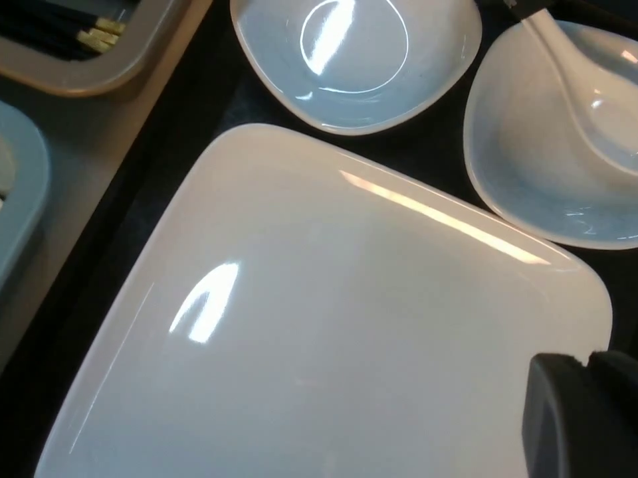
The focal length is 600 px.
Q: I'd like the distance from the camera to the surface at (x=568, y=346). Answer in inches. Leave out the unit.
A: 12.2
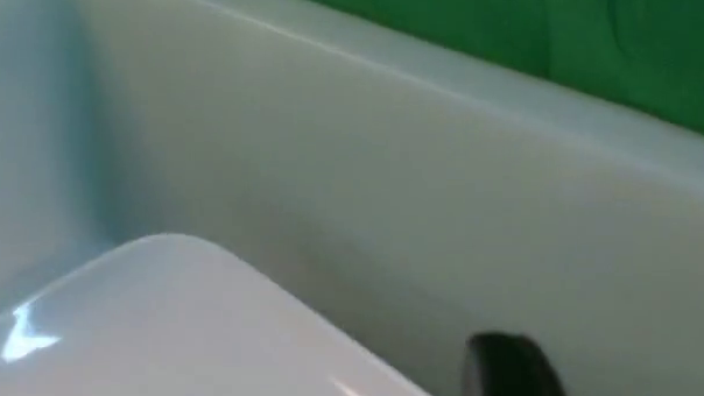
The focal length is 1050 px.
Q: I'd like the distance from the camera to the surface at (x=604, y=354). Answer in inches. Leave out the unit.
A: 13.8
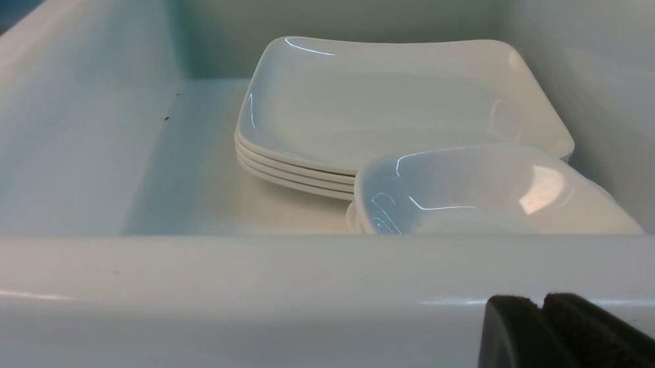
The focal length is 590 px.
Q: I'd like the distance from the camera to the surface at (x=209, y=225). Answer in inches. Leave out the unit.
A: 15.4
